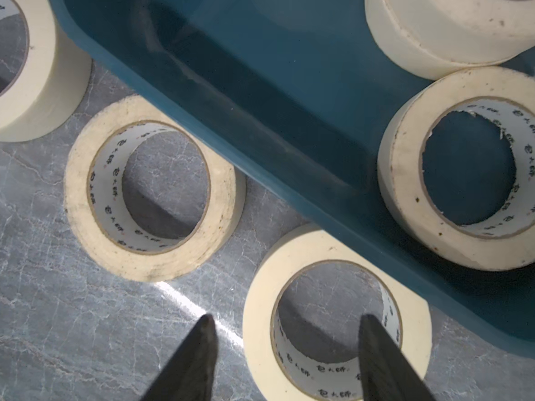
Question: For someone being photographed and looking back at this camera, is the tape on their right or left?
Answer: right

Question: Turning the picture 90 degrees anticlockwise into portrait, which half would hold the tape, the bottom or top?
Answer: bottom

